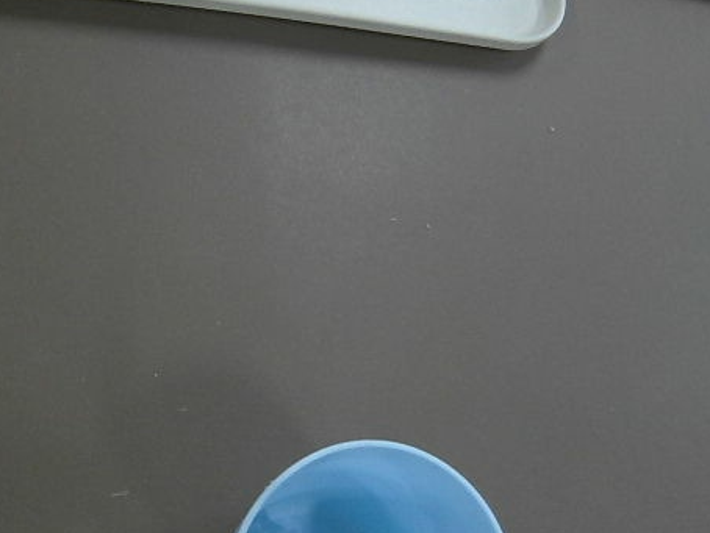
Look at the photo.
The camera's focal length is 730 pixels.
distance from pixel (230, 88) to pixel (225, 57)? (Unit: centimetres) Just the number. 1.5
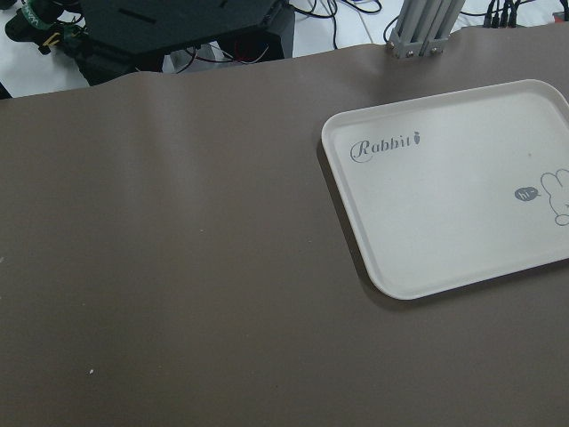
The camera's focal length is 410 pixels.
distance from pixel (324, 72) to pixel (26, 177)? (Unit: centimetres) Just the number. 35.7
